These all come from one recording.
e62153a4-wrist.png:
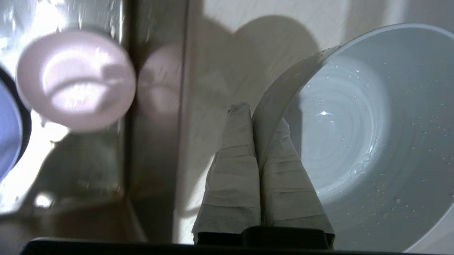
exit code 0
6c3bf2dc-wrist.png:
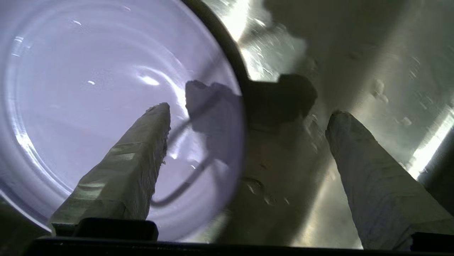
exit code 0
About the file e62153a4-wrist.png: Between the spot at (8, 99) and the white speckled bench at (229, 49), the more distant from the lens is the spot at (8, 99).
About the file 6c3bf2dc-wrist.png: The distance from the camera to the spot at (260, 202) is 18.4 centimetres.
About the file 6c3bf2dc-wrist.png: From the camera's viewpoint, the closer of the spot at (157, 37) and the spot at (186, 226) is the spot at (157, 37).
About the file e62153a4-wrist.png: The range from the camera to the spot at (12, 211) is 31.6 centimetres.
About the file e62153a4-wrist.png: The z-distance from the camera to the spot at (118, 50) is 32.6 centimetres.
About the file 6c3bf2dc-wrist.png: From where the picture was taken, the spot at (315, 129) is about 16.2 centimetres away.
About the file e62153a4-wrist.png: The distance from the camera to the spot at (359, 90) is 16.2 centimetres.
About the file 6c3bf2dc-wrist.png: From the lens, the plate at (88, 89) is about 16.8 centimetres away.
